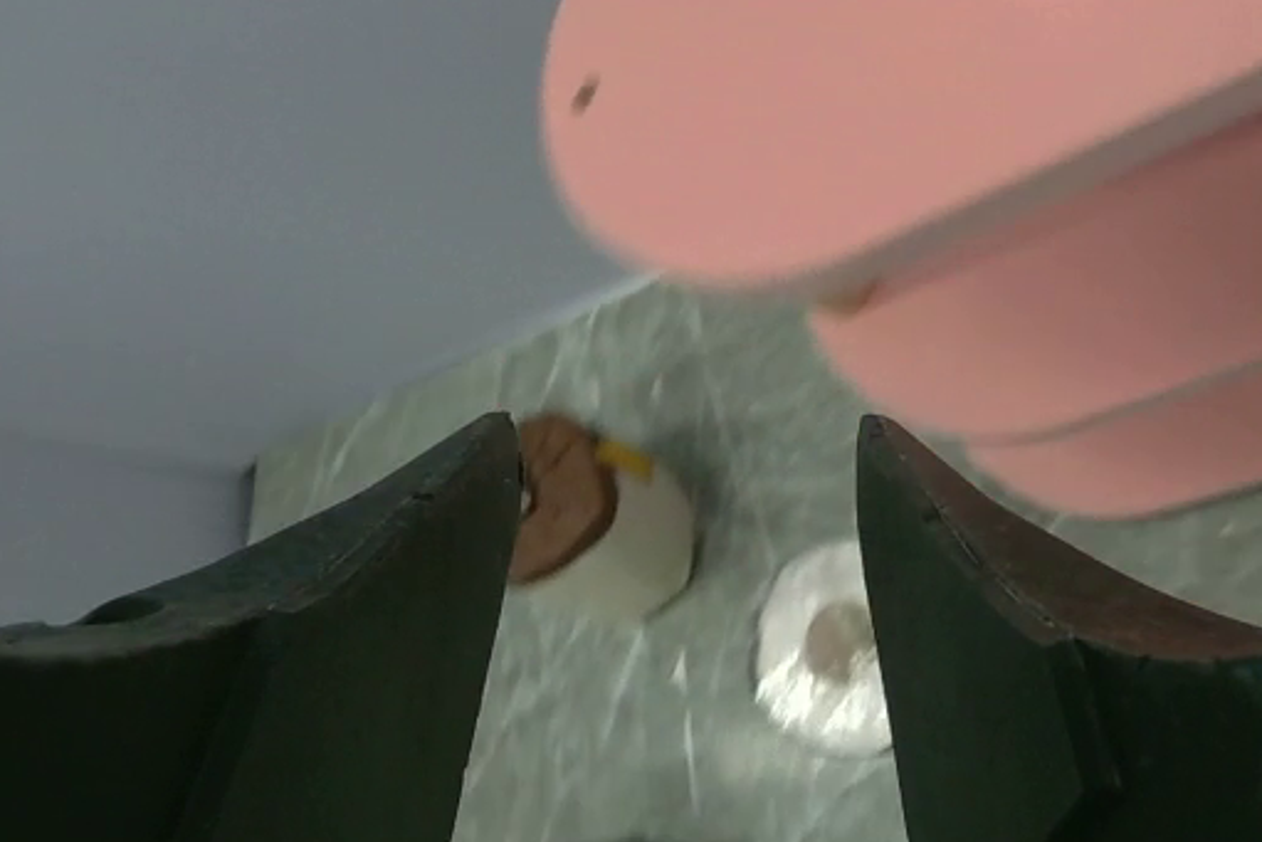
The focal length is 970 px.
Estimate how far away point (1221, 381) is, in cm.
33.0
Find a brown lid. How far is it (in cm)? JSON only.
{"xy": [569, 507], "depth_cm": 57.1}
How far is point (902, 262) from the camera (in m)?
0.227
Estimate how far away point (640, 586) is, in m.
0.613
